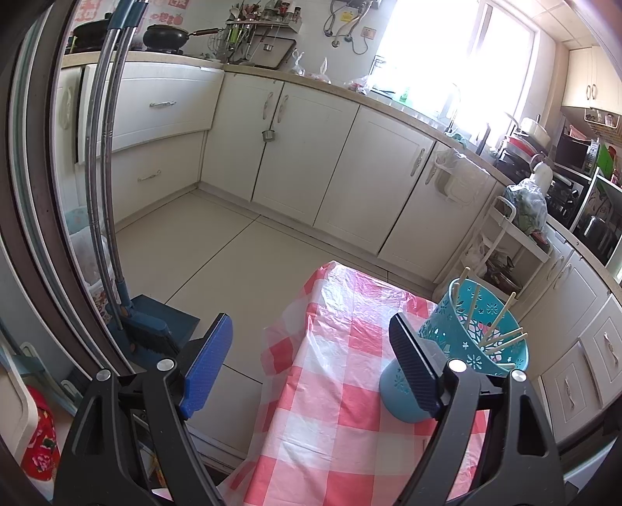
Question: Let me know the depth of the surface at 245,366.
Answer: 64.3 cm.

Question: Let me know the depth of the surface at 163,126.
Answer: 76.0 cm.

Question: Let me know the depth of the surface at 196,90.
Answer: 80.8 cm.

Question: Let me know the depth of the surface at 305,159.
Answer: 107.1 cm.

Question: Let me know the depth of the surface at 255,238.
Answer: 113.7 cm.

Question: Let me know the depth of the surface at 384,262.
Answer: 123.8 cm.

